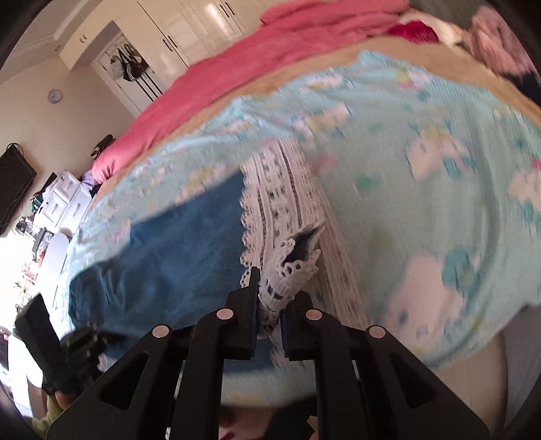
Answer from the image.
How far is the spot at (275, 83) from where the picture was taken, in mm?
around 500 mm

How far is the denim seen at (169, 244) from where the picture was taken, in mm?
around 252 mm

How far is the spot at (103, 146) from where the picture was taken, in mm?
around 1749 mm

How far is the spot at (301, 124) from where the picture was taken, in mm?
around 287 mm

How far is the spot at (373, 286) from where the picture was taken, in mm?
around 128 mm

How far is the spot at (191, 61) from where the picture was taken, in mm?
around 1896 mm

